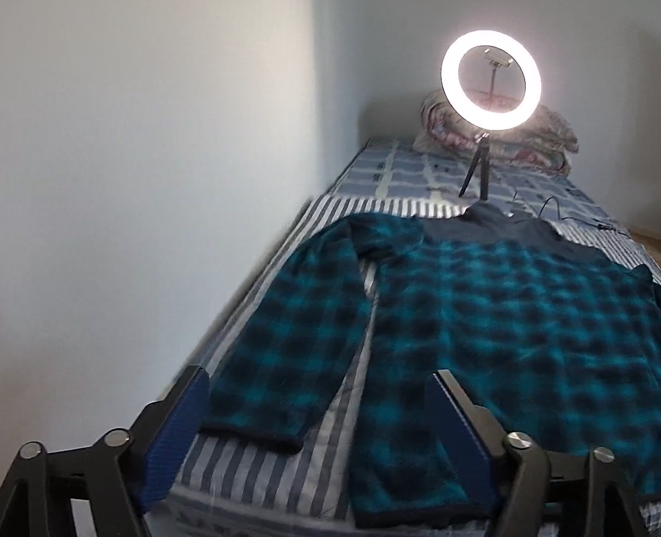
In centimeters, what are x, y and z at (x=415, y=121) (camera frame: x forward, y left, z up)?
(167.7, -47.9, 82.4)

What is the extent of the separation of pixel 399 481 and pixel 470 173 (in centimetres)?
84.4

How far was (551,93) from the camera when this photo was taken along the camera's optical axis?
54.87 inches

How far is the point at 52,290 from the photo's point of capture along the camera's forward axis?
0.200 m

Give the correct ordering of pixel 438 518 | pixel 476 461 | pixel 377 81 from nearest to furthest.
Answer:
1. pixel 476 461
2. pixel 438 518
3. pixel 377 81

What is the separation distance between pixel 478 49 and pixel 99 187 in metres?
0.889

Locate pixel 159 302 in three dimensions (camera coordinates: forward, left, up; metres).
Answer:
(0.347, 0.200, -0.038)

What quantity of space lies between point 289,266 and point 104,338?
1.074 ft

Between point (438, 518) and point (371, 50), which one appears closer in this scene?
point (438, 518)

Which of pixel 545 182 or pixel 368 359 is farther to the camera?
pixel 545 182

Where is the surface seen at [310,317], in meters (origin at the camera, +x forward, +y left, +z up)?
(0.444, 0.027, -0.067)

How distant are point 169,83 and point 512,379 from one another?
52.8cm

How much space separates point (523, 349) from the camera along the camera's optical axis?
368 millimetres

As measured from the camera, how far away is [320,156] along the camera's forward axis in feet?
2.958

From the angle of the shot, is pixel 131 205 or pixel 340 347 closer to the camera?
pixel 131 205

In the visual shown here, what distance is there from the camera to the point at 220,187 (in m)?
0.445

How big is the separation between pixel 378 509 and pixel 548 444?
0.196m

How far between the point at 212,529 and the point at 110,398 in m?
0.176

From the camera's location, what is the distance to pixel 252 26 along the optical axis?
1.431 ft

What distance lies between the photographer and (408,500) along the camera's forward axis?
220 mm

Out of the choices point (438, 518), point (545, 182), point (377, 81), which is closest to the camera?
point (438, 518)

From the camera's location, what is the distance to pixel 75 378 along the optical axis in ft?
0.740

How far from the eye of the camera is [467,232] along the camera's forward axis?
659 mm
